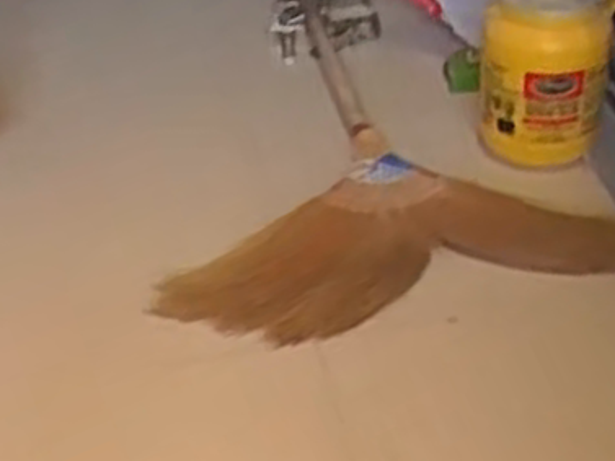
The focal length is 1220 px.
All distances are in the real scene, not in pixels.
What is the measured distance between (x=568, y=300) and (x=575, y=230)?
0.305 ft

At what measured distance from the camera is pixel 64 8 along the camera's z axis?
223.8 cm

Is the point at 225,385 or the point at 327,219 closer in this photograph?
the point at 225,385

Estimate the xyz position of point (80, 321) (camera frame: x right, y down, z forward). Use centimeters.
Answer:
(-25.3, 10.2, 134.4)

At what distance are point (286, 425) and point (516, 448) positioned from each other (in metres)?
0.227

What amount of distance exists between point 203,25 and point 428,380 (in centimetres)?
96.3

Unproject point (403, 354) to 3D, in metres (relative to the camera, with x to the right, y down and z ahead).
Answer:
(0.103, 0.133, 1.299)

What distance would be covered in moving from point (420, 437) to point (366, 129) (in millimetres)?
519

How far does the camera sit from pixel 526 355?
4.168ft

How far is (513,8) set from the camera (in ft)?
4.900

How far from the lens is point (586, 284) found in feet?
4.405

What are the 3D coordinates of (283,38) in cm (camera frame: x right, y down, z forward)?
(-3.8, -29.5, 189.5)

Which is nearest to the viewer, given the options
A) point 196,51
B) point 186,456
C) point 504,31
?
point 186,456

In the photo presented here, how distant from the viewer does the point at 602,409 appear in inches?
46.98

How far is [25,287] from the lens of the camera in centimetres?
144.3

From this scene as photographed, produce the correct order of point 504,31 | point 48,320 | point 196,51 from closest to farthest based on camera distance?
point 48,320
point 504,31
point 196,51

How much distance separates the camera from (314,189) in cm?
157.2

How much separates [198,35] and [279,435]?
0.981 meters

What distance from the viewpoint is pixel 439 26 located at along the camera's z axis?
1780 millimetres

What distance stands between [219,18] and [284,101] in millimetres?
332

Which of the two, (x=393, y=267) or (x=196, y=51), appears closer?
(x=393, y=267)

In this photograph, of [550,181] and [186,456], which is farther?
[550,181]

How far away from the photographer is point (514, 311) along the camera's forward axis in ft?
4.305
